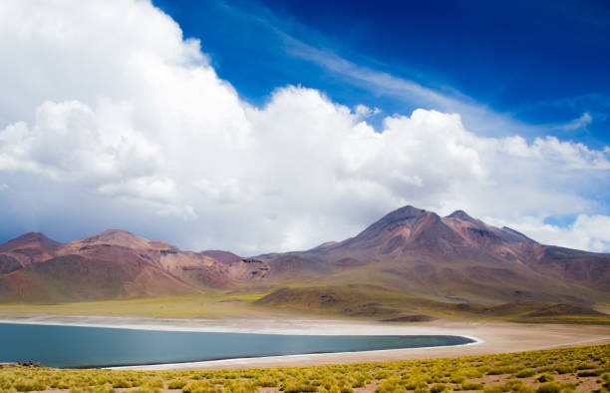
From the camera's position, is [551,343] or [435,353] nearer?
[435,353]

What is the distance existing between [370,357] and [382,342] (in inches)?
1100

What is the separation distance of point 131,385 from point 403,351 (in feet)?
134

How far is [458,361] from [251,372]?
52.4 ft

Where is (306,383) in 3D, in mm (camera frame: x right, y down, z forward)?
(73, 9168, 19625)

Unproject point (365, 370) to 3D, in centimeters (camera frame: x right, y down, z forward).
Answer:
(414, 1194, 2747)

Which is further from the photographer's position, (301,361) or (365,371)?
(301,361)

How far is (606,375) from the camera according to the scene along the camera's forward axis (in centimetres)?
1645

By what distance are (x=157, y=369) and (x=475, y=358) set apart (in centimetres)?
2796

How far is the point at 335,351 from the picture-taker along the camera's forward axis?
187 feet

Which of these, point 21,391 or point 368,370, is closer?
point 21,391

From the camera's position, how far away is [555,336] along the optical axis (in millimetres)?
75625

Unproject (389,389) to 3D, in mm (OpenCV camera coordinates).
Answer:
(3678, 8422, 17469)

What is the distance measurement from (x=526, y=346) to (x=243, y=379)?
4989 centimetres

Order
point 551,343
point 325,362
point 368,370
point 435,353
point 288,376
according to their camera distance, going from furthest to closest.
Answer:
point 551,343 > point 435,353 > point 325,362 > point 368,370 > point 288,376

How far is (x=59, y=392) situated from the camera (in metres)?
17.1

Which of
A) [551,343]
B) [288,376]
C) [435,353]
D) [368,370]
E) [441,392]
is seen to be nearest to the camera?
[441,392]

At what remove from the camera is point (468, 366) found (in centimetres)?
2656

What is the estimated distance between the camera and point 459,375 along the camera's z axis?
20.1m

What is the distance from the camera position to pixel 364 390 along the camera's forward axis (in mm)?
18734

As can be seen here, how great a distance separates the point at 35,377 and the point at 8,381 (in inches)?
61.0

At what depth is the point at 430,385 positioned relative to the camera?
1906 cm

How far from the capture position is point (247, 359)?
46312 millimetres
